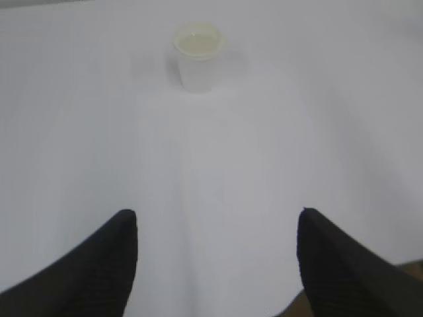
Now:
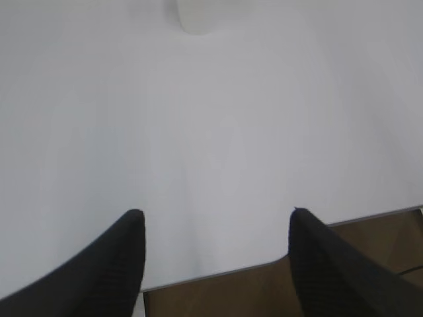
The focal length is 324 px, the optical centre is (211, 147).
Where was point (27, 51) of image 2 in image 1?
[33, 112]
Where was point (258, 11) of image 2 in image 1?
[254, 73]
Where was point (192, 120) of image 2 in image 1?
[190, 182]
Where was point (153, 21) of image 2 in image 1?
[154, 82]
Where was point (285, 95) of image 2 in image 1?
[280, 156]
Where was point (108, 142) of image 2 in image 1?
[108, 205]
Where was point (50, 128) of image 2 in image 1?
[52, 191]
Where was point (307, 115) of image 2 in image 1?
[302, 178]
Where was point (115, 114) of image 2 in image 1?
[116, 176]
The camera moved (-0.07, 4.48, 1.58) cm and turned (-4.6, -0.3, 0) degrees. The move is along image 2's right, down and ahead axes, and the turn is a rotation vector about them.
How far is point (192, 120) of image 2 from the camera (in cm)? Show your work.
Match in image 1: (190, 182)
Lens distortion: small
Without the rotation = (190, 182) rotated by (4.6, 0.3, 0) degrees = (192, 156)
Shift in y = 156 - 120 = 36 px
Pixels from centre = 156 - 147 = 9 px
Depth = (focal length * move down - pixels from centre * move ahead) / shift = (324 * 4.48 - 9 * 1.58) / 36 = (1451.52 - 14.22) / 36 = 1437.3 / 36 = 39.9 cm
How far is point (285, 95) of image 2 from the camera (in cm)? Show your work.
Match in image 1: (280, 156)
Lens distortion: small
Without the rotation = (280, 156) rotated by (4.6, 0.3, 0) degrees = (282, 130)
Shift in y = 130 - 95 = 35 px
Pixels from centre = 130 - 147 = -17 px
Depth = (focal length * move down - pixels from centre * move ahead) / shift = (324 * 4.48 - (-17) * 1.58) / 35 = (1451.52 - (-26.86)) / 35 = 1478.38 / 35 = 42.2 cm
